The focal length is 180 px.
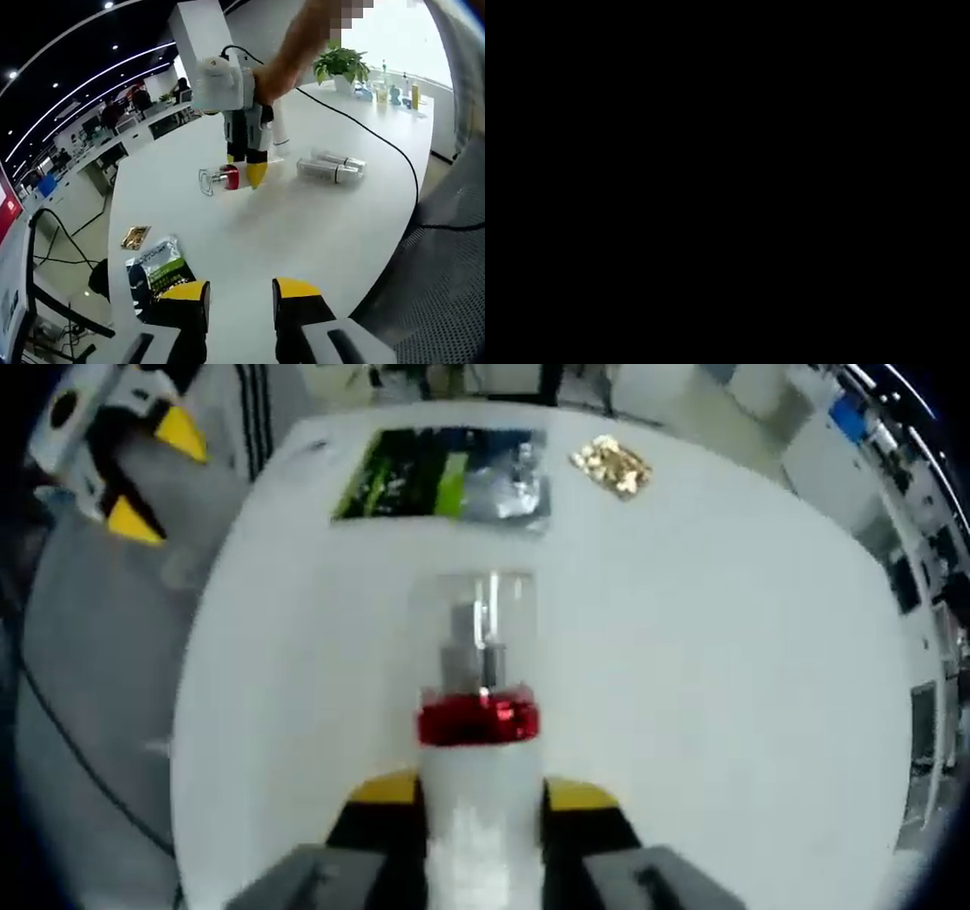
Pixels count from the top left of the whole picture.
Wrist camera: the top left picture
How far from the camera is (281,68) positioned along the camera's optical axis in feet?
0.684

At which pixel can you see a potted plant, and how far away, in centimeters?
(341,63), 80.8 centimeters

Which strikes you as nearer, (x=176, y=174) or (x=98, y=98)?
(x=176, y=174)

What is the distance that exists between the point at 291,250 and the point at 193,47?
2.877 m

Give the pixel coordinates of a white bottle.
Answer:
(280, 137)

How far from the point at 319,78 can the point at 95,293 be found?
244.3 centimetres

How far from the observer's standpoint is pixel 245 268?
8.72 inches

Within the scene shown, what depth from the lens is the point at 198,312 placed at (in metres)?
0.067

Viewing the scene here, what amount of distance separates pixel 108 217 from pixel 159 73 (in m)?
4.814

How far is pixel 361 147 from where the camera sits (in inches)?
15.22

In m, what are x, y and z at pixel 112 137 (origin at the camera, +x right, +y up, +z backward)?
(-2.337, 0.869, -2.664)

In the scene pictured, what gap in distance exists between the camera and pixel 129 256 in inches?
11.23

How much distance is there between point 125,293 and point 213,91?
1.071ft

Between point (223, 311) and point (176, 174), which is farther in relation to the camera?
point (176, 174)

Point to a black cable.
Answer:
(372, 132)

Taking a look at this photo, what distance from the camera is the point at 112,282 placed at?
0.237 m

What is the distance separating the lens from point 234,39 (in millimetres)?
2944

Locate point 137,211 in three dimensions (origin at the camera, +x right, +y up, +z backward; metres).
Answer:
(-0.262, -0.071, -0.404)

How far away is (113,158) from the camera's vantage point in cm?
257.5

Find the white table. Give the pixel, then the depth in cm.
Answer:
[317,238], 23.0 cm

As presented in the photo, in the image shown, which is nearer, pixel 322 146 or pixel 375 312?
pixel 375 312

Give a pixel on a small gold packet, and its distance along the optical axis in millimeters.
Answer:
(135,235), 331 millimeters
